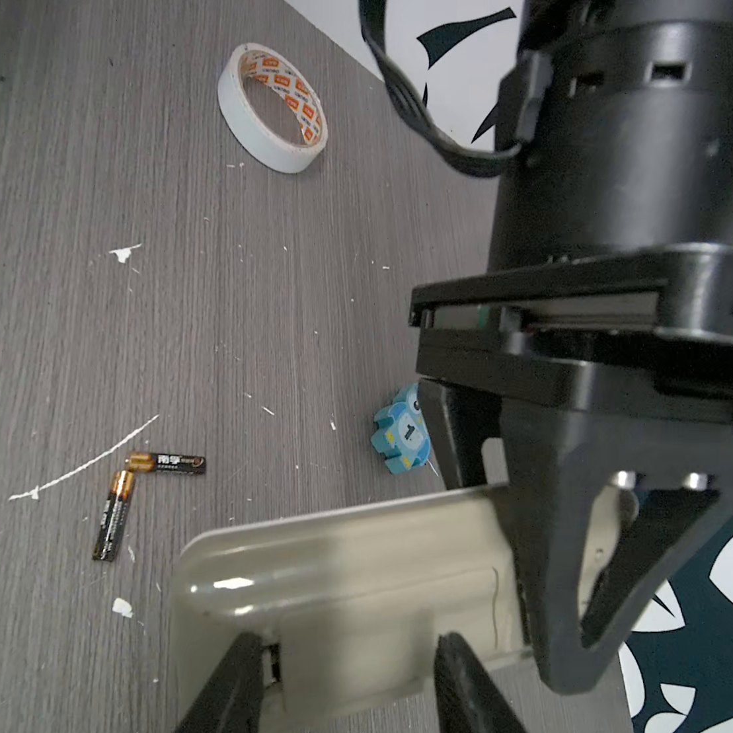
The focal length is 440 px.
Input: Scanning the image from right to left, would you reach the blue owl before or after the gripper?
1: after 2: before
Output: 2
Input: Does nudging the blue owl on its right side, as the camera sees it, move it closer or farther, relative to the white tape roll?
1: farther 2: closer
Output: 2
Input: A curtain is lowered over the photo from its top edge. Which of the white tape roll or the blue owl gets covered first?
1: the blue owl 2: the white tape roll
Output: 2
Input: The white tape roll would fall on which page of a book spread, left or right, if the image is printed as-is?
1: right 2: left
Output: 2
Input: A scanner reads this picture one horizontal line at a time, beginning with the bottom line. Which of the blue owl or the white tape roll does it reach first?
1: the white tape roll 2: the blue owl
Output: 2
